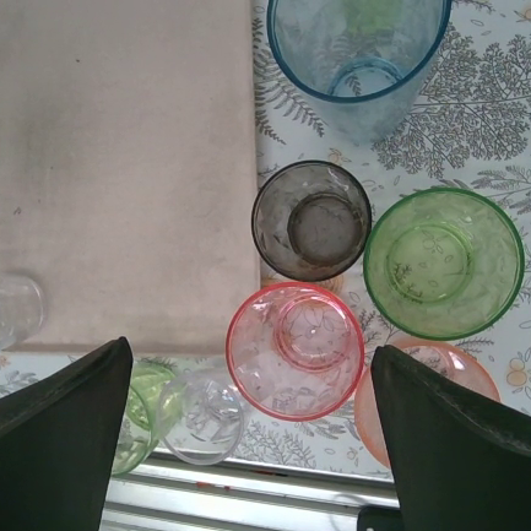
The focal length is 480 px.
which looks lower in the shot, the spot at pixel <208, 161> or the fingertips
The fingertips

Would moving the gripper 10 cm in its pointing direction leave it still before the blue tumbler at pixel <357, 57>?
Yes

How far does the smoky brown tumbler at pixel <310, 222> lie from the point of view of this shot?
36.5 cm

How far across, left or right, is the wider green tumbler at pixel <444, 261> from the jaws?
Right by 13.5 cm

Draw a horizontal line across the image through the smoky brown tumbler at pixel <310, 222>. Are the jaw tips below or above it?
Below

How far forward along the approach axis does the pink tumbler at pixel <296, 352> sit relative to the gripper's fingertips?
12.0 cm

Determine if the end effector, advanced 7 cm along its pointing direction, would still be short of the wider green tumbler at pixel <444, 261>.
Yes

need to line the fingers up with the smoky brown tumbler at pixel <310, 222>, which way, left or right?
Right

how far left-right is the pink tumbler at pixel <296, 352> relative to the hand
Right by 3.1 cm

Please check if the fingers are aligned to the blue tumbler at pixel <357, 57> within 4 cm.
No

